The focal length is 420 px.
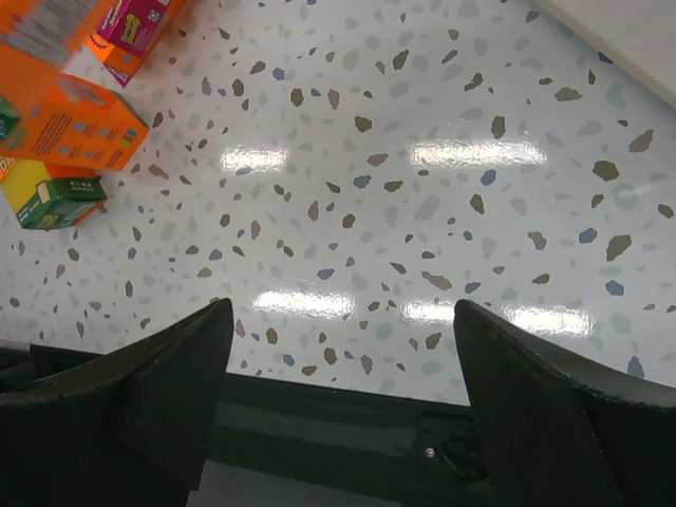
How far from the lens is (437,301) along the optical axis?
40.9 cm

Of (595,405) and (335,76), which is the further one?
(335,76)

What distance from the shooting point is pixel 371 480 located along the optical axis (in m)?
0.441

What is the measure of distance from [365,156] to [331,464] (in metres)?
0.332

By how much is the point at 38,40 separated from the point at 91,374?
0.722ft

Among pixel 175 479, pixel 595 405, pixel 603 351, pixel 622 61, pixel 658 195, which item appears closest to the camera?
pixel 595 405

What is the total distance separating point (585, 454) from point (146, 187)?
527mm

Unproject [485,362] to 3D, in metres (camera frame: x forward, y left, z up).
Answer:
(0.115, -0.039, -0.029)

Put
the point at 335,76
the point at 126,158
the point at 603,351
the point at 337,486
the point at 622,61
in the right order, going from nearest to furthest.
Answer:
the point at 622,61 → the point at 603,351 → the point at 335,76 → the point at 337,486 → the point at 126,158

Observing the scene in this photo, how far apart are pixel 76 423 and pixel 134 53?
18.28 inches

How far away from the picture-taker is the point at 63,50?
227 millimetres

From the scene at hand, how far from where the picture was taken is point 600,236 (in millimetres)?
362

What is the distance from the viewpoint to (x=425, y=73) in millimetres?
392

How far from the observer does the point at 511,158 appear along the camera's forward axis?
37.7 cm

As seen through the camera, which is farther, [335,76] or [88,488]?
[335,76]

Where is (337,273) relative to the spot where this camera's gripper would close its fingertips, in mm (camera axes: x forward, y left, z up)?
(287, 8, 4)

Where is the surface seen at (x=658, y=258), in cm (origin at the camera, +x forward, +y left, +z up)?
(35.0, -26.6, 0.1)

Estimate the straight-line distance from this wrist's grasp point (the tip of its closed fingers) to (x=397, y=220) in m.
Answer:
0.275

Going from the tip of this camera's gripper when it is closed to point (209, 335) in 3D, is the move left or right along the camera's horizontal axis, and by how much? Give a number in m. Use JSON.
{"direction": "left", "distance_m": 0.039}

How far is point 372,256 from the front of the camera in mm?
424

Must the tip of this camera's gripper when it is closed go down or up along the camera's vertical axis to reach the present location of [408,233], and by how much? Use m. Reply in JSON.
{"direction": "up", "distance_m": 0.044}

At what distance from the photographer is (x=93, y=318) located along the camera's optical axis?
1.781 feet

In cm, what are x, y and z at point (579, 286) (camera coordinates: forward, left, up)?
(37.0, -20.9, -2.4)

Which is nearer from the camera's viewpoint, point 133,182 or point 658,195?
point 658,195

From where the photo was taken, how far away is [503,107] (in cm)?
37.5

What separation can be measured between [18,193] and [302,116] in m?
0.340
